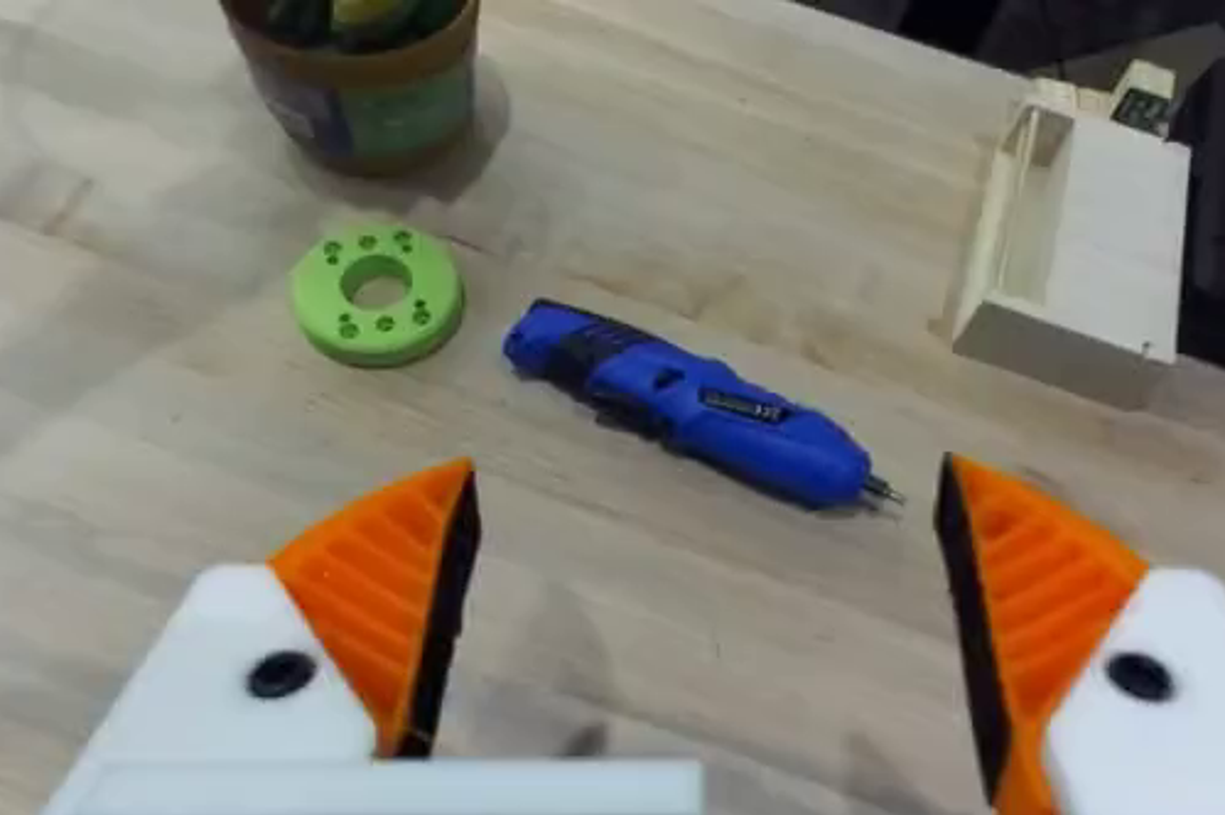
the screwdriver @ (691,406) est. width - 5 cm.
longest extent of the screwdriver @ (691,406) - 22 cm.
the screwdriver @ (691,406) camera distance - 46 cm.
